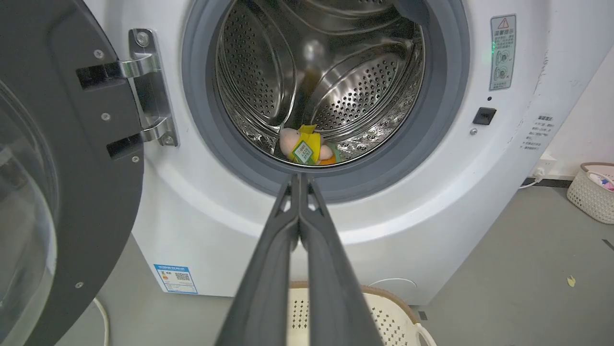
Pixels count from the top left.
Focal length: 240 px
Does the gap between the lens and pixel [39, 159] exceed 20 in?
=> no
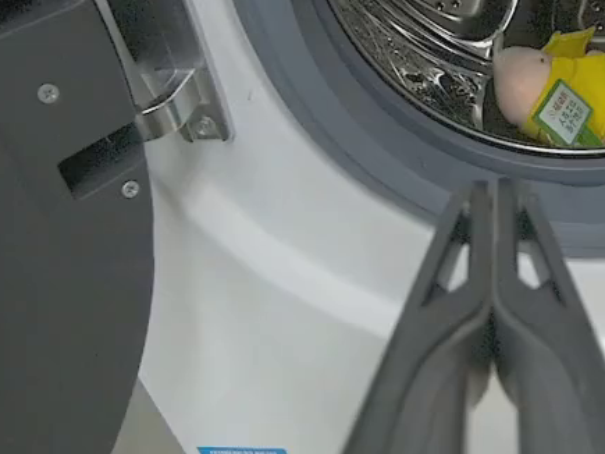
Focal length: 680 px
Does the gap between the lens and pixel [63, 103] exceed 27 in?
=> no
